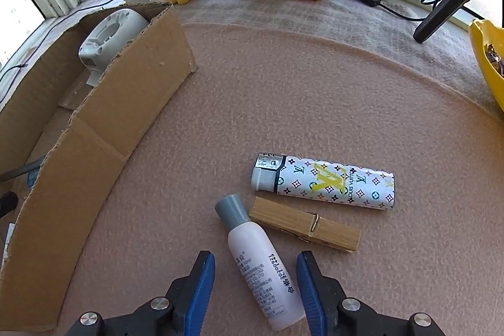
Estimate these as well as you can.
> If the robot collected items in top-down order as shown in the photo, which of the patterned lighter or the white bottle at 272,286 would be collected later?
the white bottle
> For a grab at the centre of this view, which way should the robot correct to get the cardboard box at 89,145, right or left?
left
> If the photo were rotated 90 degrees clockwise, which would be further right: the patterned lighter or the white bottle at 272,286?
the patterned lighter
